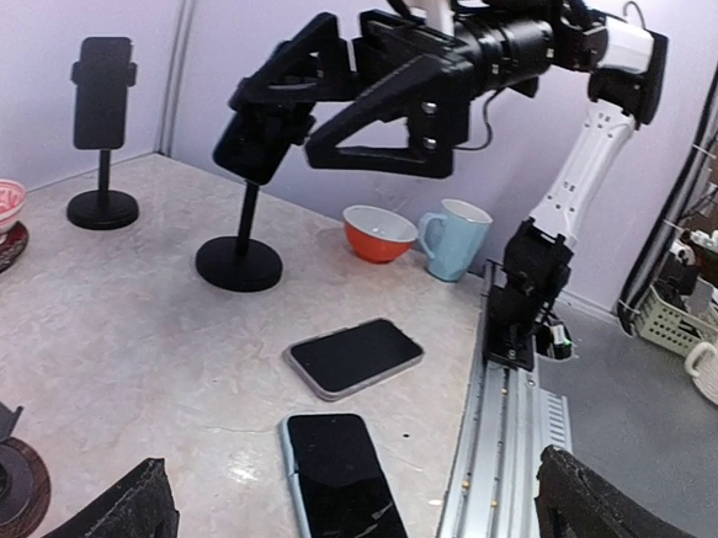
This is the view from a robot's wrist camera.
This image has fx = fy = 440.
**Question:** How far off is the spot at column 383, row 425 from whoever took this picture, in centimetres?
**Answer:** 38.0 centimetres

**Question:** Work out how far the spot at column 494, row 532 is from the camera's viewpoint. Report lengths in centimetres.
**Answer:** 29.9 centimetres

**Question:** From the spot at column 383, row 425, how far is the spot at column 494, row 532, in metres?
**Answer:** 0.140 metres

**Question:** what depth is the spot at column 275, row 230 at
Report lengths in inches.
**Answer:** 26.1 inches

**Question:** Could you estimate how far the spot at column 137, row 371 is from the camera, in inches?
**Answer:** 13.7 inches

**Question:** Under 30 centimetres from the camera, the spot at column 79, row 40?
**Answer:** no

